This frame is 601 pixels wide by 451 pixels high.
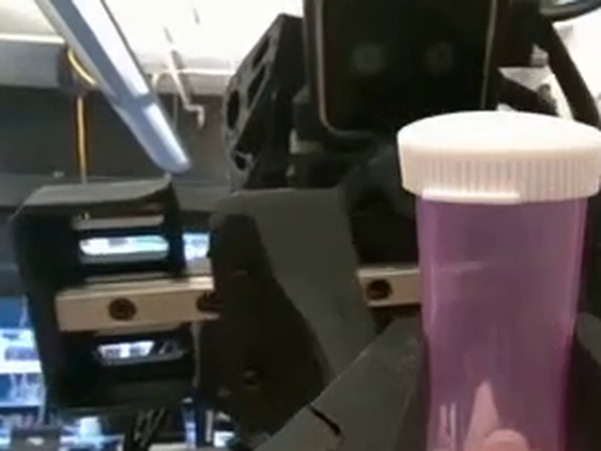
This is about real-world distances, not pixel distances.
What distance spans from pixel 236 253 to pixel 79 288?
46mm

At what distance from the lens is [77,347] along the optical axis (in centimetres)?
18.1

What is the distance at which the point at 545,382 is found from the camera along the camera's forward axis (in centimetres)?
9.1

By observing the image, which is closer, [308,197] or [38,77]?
[308,197]

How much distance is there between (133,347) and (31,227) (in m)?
0.038

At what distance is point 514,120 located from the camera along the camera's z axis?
0.298ft

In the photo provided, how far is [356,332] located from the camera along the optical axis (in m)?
0.138

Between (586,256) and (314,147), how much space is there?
0.076 metres

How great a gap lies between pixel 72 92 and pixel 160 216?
5.004 m

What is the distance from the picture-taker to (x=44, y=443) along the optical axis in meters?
4.102

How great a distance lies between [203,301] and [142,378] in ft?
0.095

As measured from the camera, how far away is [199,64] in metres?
4.623

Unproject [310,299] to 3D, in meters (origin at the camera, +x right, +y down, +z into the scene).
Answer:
(0.002, 0.015, 0.144)

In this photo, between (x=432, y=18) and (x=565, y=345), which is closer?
(x=565, y=345)

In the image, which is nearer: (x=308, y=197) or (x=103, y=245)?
(x=308, y=197)

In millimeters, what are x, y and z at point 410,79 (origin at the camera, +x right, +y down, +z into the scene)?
(28, -37, 179)

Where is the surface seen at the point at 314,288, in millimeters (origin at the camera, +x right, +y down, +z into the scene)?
(3, 13, 145)

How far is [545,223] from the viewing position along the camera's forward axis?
0.085 m

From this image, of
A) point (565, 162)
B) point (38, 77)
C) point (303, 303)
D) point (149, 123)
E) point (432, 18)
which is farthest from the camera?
point (38, 77)

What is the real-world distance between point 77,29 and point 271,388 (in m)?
2.572

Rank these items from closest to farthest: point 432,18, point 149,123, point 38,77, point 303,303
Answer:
point 303,303, point 432,18, point 149,123, point 38,77

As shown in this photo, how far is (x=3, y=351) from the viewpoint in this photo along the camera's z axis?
4.408 meters

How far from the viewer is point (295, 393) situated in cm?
15.8
